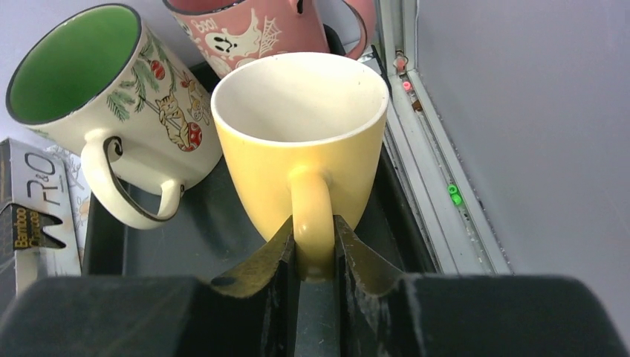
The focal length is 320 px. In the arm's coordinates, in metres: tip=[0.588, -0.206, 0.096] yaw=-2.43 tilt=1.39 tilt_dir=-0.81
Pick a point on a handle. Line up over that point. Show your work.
Handle: at (313, 228)
Spot straight below the gripper: (316, 221)
Gap right in the image ≈ 0.007 m
Gap up in the image ≈ -0.015 m
Image right, in the arm's axes = (cos(yaw), sin(yaw)) = (cos(-2.43), sin(-2.43)) = (-0.757, -0.653)
Image up, in the arm's axes = (-sin(yaw), cos(yaw)) = (0.653, -0.757)
Move = gap right · image right + gap up · image up = 0.007 · (-0.757, -0.653) + (-0.015) · (0.653, -0.757) = (-0.015, 0.007) m
Goal = tip + move = (0.588, -0.206) + (-0.015, 0.007) = (0.573, -0.199) m
Length of the move = √((-0.015)² + 0.007²) = 0.017 m
Lined up before moving (within 0.02 m)? 0.017 < 0.02, so yes
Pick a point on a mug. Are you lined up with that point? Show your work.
Mug: at (105, 94)
Spot straight below the gripper: (316, 221)
Gap right in the image ≈ -0.115 m
Gap up in the image ≈ 0.075 m
Image right, in the arm's axes = (cos(yaw), sin(yaw)) = (cos(-2.43), sin(-2.43)) = (-0.757, -0.653)
Image up, in the arm's axes = (-sin(yaw), cos(yaw)) = (0.653, -0.757)
Move = gap right · image right + gap up · image up = -0.115 · (-0.757, -0.653) + 0.075 · (0.653, -0.757) = (0.136, 0.018) m
Goal = tip + move = (0.588, -0.206) + (0.136, 0.018) = (0.724, -0.188) m
Length of the move = √(0.136² + 0.018²) = 0.137 m
Lined up (within 0.02 m)? 0.137 ≥ 0.02, so no
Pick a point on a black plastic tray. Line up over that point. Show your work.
Black plastic tray: at (209, 238)
Spot straight below the gripper: (316, 221)
Gap right in the image ≈ -0.106 m
Gap up in the image ≈ 0.027 m (as if seen from straight overhead; perspective puts the point's pixel below the landing spot)
Image right, in the arm's axes = (cos(yaw), sin(yaw)) = (cos(-2.43), sin(-2.43)) = (-0.757, -0.653)
Image up, in the arm's axes = (-sin(yaw), cos(yaw)) = (0.653, -0.757)
Move = gap right · image right + gap up · image up = -0.106 · (-0.757, -0.653) + 0.027 · (0.653, -0.757) = (0.098, 0.049) m
Goal = tip + move = (0.588, -0.206) + (0.098, 0.049) = (0.686, -0.157) m
Length of the move = √(0.098² + 0.049²) = 0.110 m
Lined up before moving (within 0.02 m)? 0.110 ≥ 0.02, so no
